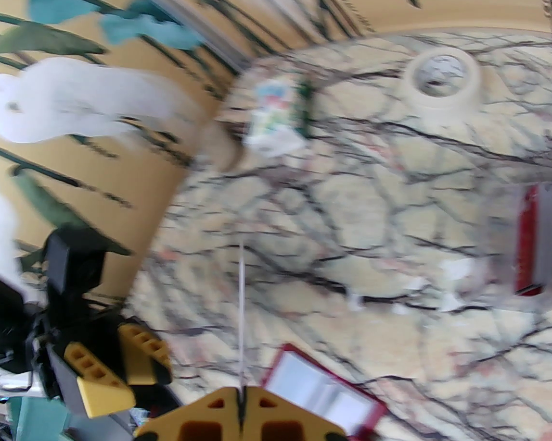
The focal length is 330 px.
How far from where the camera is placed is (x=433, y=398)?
0.244 meters

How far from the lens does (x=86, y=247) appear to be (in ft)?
0.680

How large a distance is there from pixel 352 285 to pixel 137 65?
25.96 inches

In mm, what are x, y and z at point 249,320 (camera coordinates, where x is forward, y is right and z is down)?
(430, -35, 138)

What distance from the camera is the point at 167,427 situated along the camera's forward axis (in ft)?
0.196

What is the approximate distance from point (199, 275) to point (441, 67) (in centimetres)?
50.8

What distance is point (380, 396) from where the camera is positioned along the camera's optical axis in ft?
0.915

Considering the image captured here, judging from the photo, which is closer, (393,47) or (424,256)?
(424,256)

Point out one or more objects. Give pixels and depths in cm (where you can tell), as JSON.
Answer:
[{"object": "card holder", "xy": [365, 400], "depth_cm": 28.1}, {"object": "clear box", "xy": [533, 240]}]

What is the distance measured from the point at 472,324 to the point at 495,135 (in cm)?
21.3

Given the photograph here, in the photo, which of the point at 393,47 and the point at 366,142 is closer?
the point at 366,142

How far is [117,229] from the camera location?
2.270ft

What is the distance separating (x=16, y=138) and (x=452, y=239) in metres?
0.768

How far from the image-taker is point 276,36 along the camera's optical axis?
0.665m

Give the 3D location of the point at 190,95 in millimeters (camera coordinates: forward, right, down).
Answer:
(749, -211, -316)

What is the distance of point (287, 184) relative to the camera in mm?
493

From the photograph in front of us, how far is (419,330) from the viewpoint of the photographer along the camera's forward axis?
28.7 centimetres

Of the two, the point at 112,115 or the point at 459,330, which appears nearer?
the point at 459,330
